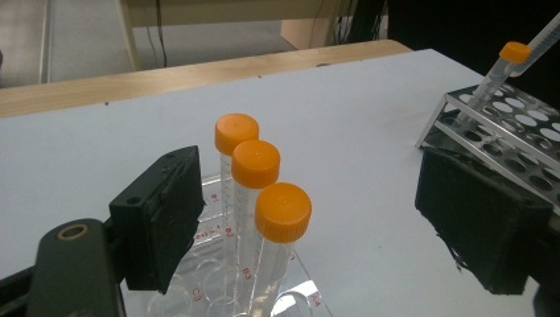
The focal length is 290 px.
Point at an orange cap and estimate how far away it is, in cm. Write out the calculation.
Pixel: (283, 208)
Edge pixels: (283, 182), (283, 242)
Apparent span = 242 - 182 = 60 px
Physical span ≈ 2.2 cm
Depth = focal length × physical span / apparent span = 290 × 2.2 / 60 = 10.6 cm
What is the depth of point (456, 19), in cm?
109.5
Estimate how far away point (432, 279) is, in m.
0.221
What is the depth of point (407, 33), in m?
1.332
